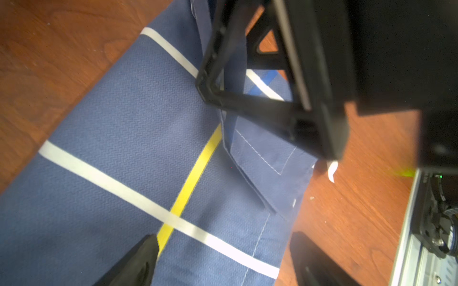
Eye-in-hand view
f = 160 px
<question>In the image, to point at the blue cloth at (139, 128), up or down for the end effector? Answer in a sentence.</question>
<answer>In the camera picture, the vertical way to aim at the blue cloth at (139, 128) is up.</answer>
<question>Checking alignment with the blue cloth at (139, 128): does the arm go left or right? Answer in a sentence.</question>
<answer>To grasp the blue cloth at (139, 128), the jaws have to slide left.</answer>
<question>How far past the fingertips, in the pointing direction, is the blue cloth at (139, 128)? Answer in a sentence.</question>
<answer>In the pointing direction, the distance still to close between the jaws and the blue cloth at (139, 128) is 6.2cm.</answer>
